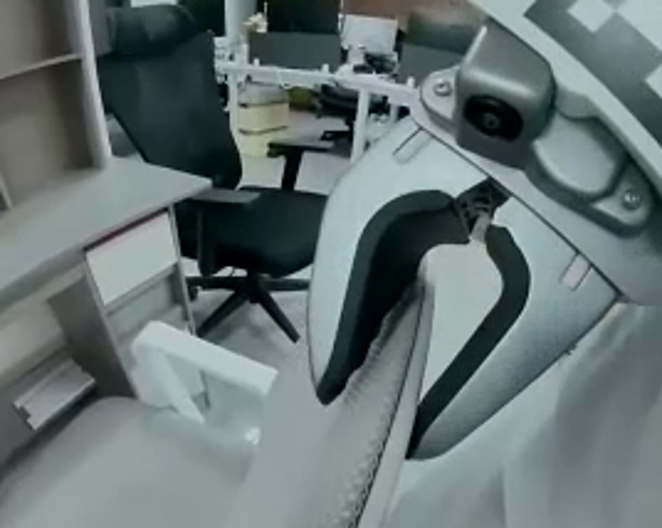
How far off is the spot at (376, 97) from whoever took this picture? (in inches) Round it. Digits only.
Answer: 123
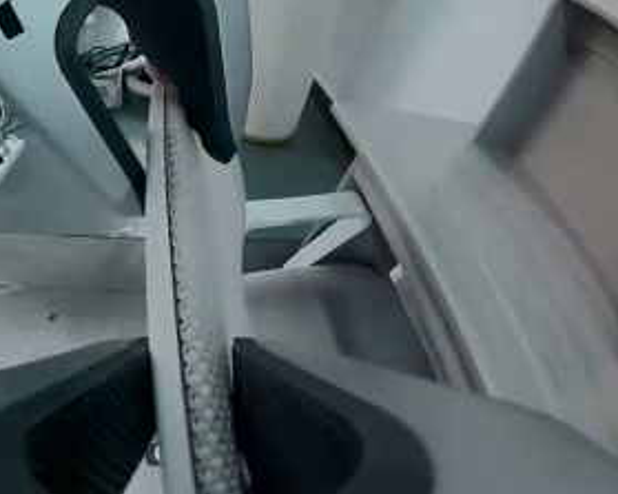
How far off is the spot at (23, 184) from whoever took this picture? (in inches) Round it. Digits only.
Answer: 27
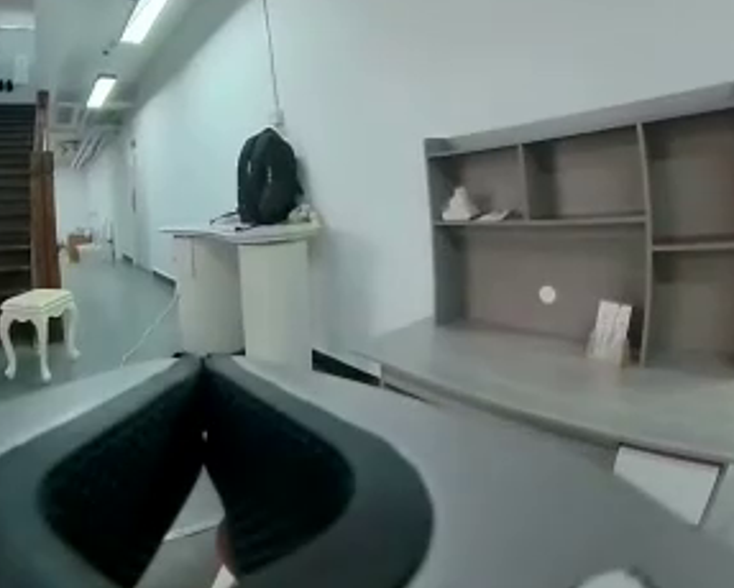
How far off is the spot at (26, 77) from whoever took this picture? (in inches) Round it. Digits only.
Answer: 148
